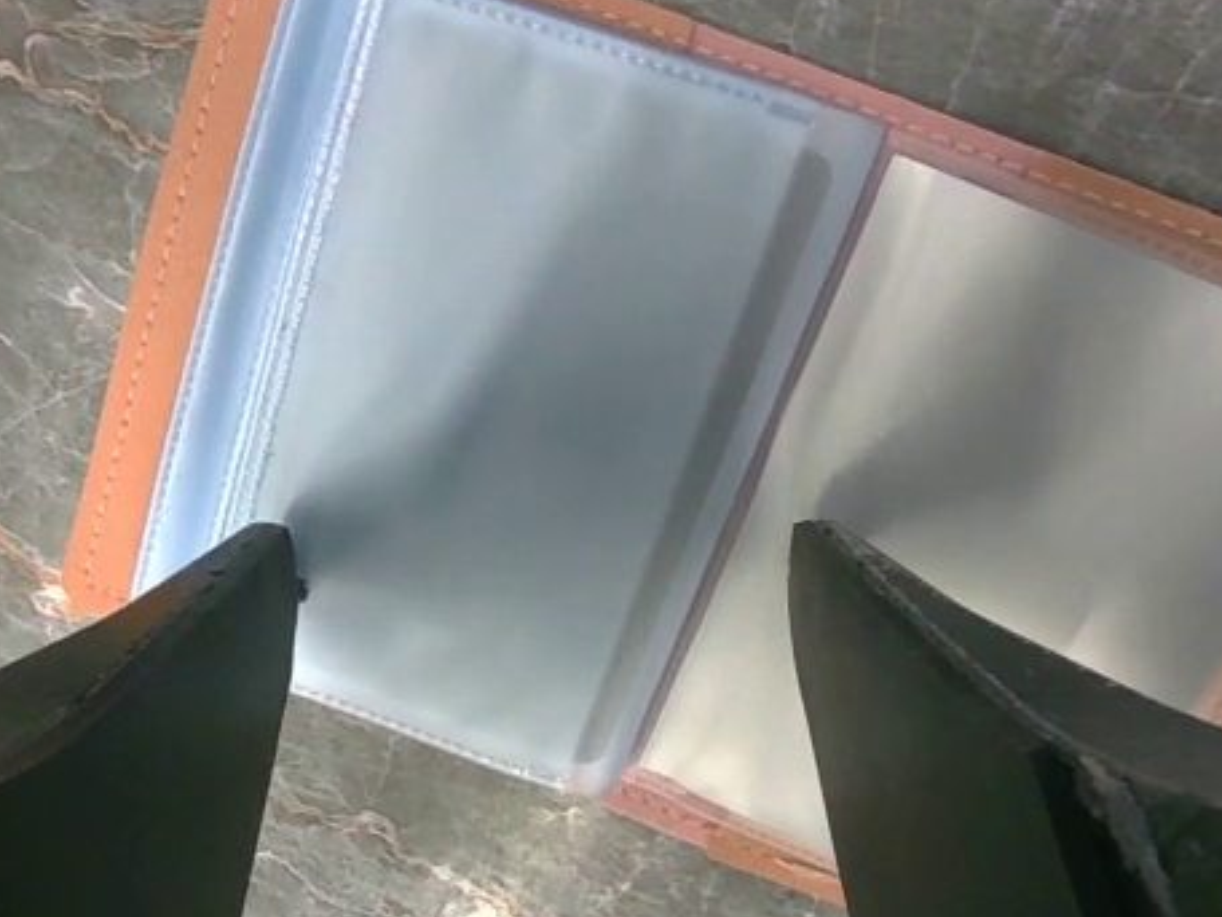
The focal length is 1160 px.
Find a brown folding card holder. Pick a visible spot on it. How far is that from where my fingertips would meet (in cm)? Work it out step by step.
Where the fingertips would meet: at (542, 548), depth ≈ 14.9 cm
Brown folding card holder: at (601, 296), depth ≈ 14.6 cm
Forward = object depth - fingertip depth = 14.6 - 14.9 = -0.3 cm
Right of the fingertips ≈ 0.7 cm
Down from the fingertips ≈ -3.2 cm
Distance = √(forward² + right² + down²) = √((-0.3)² + 0.7² + (-3.2)²) = 3.3 cm
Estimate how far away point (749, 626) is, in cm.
15.9
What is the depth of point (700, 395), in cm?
14.9
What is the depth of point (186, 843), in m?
0.104
